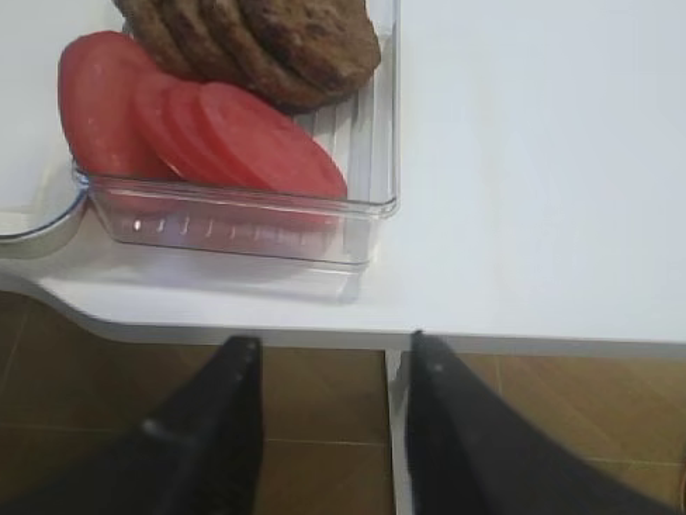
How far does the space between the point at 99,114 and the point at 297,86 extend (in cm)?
10.2

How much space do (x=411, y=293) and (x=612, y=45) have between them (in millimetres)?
239

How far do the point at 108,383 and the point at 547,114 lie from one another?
0.927 m

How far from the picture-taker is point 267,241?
0.305 m

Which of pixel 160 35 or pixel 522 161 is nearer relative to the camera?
pixel 160 35

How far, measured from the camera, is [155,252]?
31.3cm

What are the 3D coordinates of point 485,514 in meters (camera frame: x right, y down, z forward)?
(0.014, 0.026, 0.069)

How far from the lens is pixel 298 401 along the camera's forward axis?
1132mm

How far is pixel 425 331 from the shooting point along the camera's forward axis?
30.4 cm

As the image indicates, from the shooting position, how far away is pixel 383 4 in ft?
1.310

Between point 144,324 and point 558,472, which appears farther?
point 144,324

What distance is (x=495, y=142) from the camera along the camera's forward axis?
0.378m

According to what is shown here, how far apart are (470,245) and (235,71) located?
0.468 ft

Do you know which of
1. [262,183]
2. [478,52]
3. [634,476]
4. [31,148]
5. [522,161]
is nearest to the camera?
[262,183]

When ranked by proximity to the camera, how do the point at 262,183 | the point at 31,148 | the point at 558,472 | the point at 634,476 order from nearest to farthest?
1. the point at 558,472
2. the point at 262,183
3. the point at 31,148
4. the point at 634,476

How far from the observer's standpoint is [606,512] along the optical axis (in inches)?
2.53

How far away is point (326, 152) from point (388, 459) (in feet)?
2.753

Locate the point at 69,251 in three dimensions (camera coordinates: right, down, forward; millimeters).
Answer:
(-122, -3, 307)

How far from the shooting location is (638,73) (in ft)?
1.393

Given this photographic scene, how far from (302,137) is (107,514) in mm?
285

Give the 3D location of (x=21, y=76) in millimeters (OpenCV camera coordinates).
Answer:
(-172, -97, 367)

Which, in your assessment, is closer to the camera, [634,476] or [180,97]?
[180,97]

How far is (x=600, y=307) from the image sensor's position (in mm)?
322
